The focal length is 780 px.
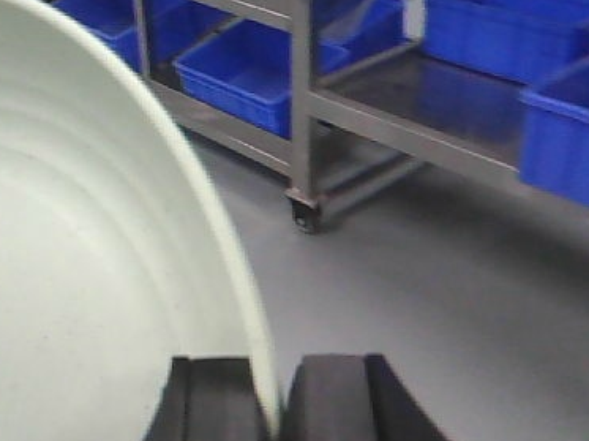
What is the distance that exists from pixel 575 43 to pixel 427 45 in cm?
36.8

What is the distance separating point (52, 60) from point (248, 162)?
2.114m

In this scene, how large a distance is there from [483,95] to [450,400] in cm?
67.3

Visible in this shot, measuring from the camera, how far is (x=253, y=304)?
11.3 centimetres

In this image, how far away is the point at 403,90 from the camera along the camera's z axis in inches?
70.06

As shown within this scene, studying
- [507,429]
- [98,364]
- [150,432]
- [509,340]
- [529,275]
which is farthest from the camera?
[529,275]

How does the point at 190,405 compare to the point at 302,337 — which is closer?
the point at 190,405

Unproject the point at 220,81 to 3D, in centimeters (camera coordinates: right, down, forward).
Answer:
(-19.4, -36.4, 202.5)

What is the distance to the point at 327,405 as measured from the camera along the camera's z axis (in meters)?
0.101

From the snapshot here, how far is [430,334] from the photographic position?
1.657 m

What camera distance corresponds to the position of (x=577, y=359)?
62.67 inches

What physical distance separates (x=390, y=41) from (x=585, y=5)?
1.714 ft

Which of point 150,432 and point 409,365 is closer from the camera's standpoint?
point 150,432

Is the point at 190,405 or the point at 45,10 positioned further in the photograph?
the point at 45,10

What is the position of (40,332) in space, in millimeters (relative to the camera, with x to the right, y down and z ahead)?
(-51, 23, 157)

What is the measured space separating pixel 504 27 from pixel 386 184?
53.7cm

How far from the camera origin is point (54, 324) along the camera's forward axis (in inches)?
6.16

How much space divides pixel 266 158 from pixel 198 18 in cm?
60.1

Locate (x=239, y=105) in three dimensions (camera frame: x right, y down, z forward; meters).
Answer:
(-0.144, -0.301, 2.022)

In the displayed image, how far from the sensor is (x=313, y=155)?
1.876 m

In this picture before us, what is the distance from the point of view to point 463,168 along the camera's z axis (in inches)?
60.37

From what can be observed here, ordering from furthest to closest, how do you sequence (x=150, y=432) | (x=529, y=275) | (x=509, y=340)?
(x=529, y=275), (x=509, y=340), (x=150, y=432)

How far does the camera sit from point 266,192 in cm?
211.3
